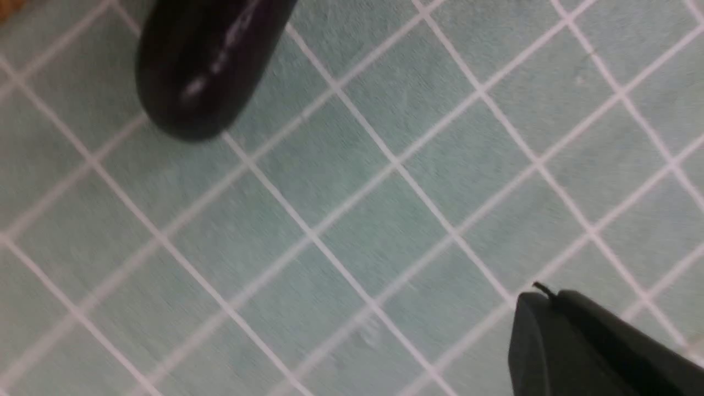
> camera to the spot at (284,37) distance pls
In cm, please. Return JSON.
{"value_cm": 20.4}
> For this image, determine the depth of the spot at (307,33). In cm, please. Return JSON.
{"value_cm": 20.5}
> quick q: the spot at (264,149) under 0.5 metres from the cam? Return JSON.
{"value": true}
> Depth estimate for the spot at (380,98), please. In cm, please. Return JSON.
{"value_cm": 20.7}
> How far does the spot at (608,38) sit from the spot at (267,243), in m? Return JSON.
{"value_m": 0.168}
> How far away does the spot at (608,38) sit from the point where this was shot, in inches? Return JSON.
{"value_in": 8.4}
